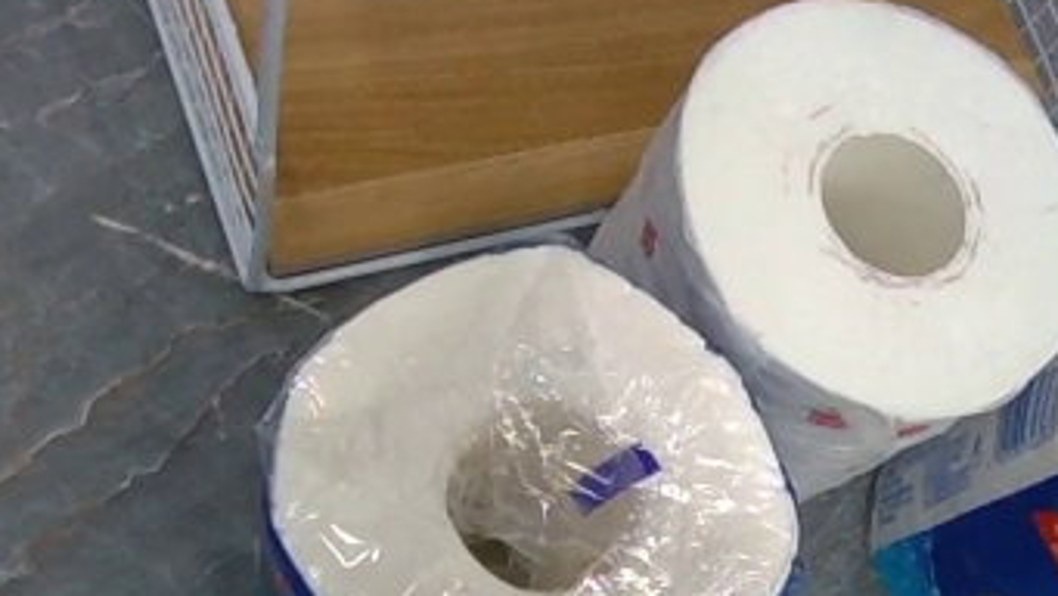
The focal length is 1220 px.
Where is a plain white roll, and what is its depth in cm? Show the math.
Position in the image: (854, 203)
Opposite edges: (712, 52), (1004, 398)
Span in the image = sqrt((1004 - 712)^2 + (398 - 52)^2) = 453 px
True span: about 10.6 cm
Distance from the camera = focal length * true span / span in the image = 1220 * 10.6 / 453 = 28.5 cm
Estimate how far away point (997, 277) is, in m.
0.297
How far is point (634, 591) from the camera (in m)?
0.246
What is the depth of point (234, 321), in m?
0.342
